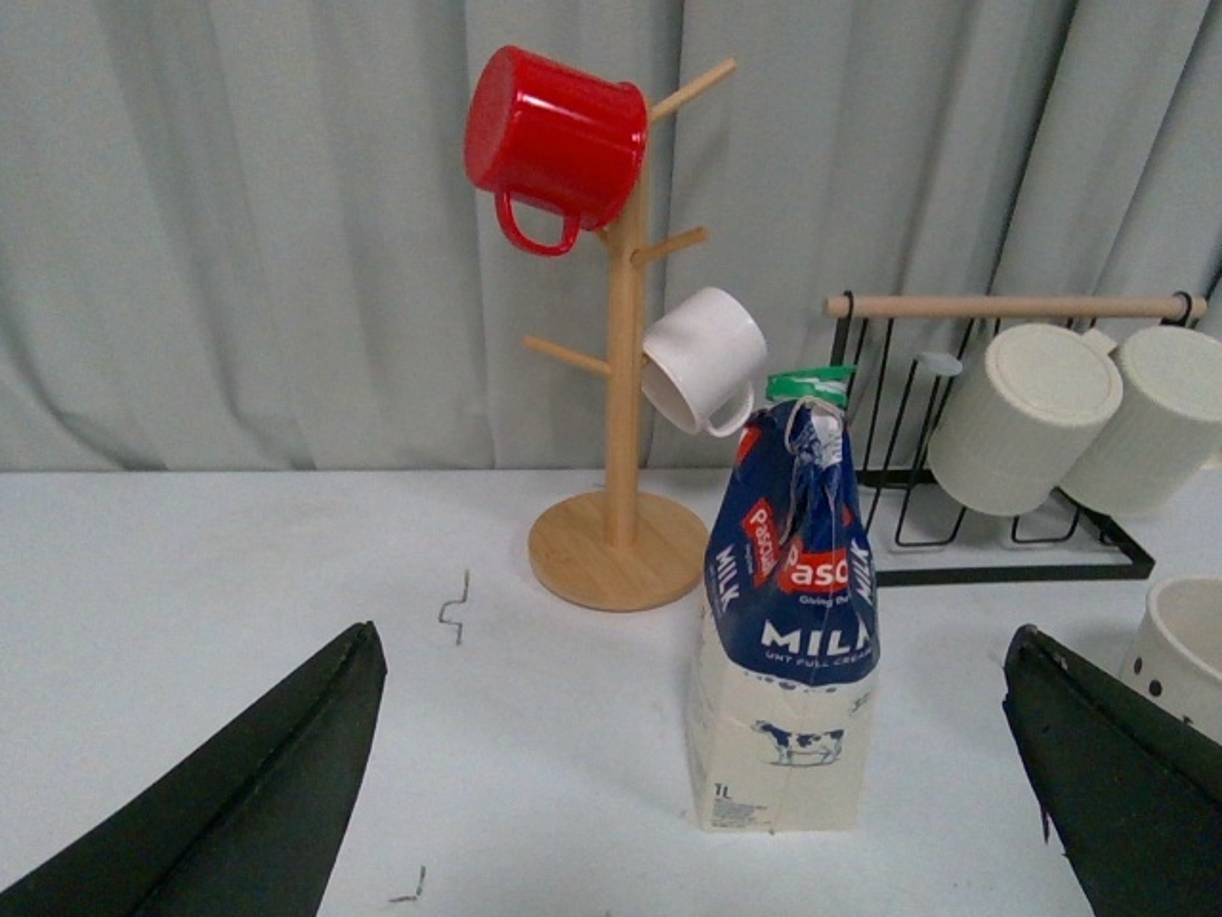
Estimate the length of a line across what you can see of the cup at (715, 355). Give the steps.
True size ≈ 8.1 cm
Edge pixels: (660, 412), (751, 320)
Size in pixels = √((751 − 660)² + (412 − 320)²) = 129 px
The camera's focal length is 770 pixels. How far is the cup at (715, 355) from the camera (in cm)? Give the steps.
Depth = focal length × true size / size in pixels = 770 × 8.1 / 129 = 48.3 cm
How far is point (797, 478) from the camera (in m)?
0.263
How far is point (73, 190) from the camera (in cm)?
46.2
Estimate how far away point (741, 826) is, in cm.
34.8
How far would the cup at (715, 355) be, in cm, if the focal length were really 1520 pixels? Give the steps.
Depth = focal length × true size / size in pixels = 1520 × 8.1 / 129 = 95.4 cm
